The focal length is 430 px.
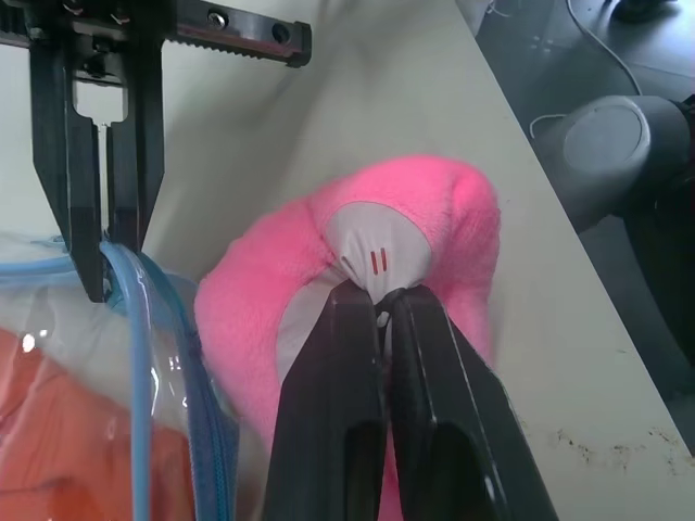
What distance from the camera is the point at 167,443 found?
13.8cm

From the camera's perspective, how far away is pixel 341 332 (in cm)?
7.1

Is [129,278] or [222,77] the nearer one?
[129,278]

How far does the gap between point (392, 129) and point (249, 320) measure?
147 millimetres

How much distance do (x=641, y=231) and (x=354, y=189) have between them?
13.48 inches

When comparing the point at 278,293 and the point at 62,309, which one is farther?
the point at 62,309

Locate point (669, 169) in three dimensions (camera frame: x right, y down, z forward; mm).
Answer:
(247, -71, 325)

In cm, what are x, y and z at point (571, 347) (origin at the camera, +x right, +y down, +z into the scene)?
(8.5, 3.2, 16.1)

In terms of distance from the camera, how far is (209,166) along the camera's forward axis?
8.44 inches

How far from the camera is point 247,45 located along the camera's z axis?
0.488 feet

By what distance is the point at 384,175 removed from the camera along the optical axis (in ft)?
0.330

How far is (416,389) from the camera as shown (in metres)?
0.063

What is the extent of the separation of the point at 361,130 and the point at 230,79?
85 mm

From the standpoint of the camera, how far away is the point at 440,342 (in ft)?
0.228

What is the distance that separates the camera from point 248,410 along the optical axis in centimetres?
10.5

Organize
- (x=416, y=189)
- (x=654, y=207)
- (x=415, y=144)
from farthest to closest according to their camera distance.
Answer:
1. (x=654, y=207)
2. (x=415, y=144)
3. (x=416, y=189)

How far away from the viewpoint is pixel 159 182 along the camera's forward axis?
0.138m

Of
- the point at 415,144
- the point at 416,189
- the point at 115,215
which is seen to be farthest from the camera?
the point at 415,144

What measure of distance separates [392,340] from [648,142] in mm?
343

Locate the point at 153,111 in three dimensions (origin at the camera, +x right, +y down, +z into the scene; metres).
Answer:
(-0.063, -0.049, 0.137)

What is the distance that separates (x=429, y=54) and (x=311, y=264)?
0.624 feet

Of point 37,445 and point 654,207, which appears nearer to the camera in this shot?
point 37,445
